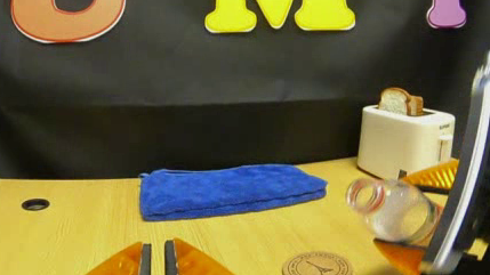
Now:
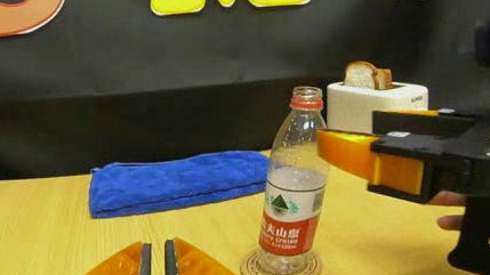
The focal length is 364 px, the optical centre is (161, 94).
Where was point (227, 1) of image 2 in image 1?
[277, 23]
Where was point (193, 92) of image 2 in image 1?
[240, 108]
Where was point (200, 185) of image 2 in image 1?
[243, 195]
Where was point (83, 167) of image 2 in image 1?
[132, 171]
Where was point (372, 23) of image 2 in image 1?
[409, 51]
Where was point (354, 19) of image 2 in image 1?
[393, 47]
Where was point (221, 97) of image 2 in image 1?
[265, 113]
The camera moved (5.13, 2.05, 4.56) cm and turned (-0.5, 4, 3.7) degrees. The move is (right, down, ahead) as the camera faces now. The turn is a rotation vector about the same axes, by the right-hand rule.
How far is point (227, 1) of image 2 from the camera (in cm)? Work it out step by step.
Match in image 1: (277, 23)
Lens distortion: too large to triangulate
Depth by eye ≈ 71.1 cm
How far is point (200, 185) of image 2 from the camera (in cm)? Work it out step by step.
Match in image 1: (243, 195)
Lens distortion: too large to triangulate
Depth by eye ≈ 56.6 cm
